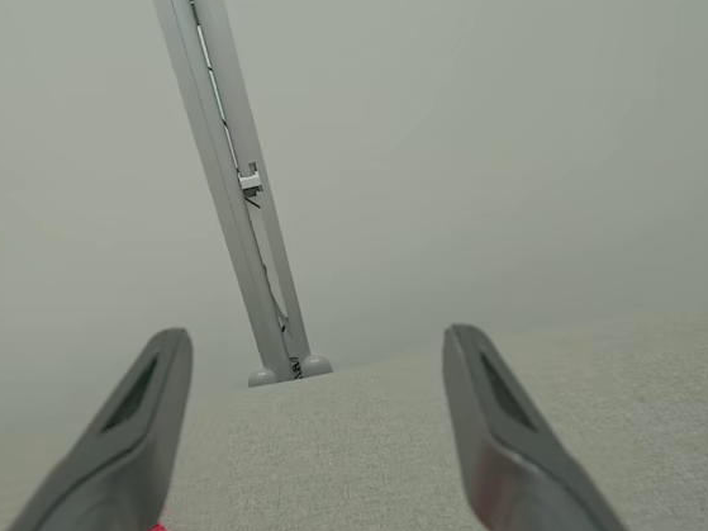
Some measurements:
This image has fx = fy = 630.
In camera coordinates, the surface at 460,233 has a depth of 775 mm.
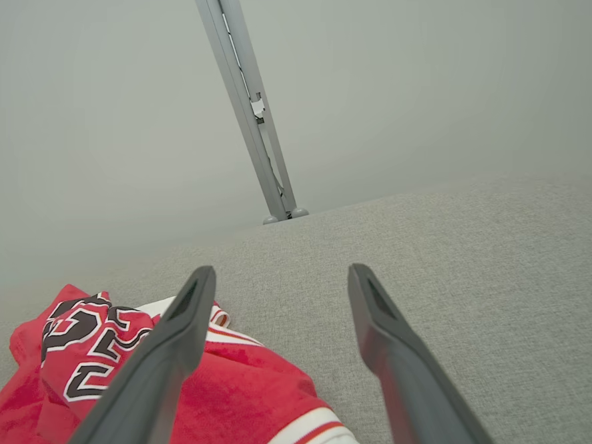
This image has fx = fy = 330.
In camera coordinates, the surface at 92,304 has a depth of 242 mm.
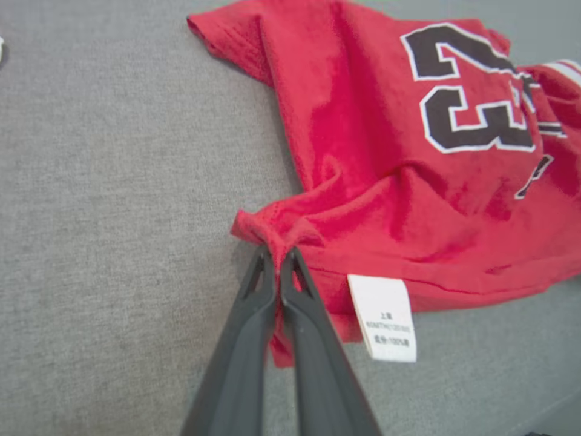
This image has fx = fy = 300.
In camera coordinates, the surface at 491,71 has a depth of 184 mm.
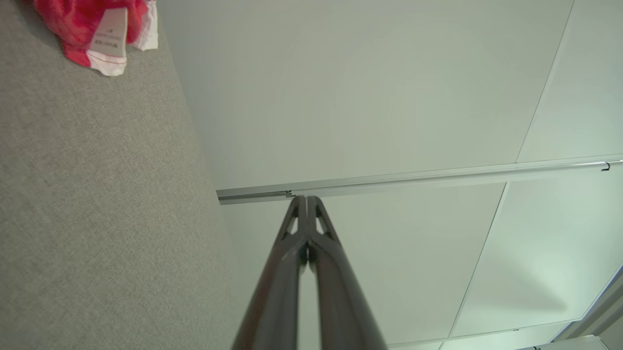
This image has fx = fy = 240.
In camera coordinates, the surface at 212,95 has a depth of 625 mm.
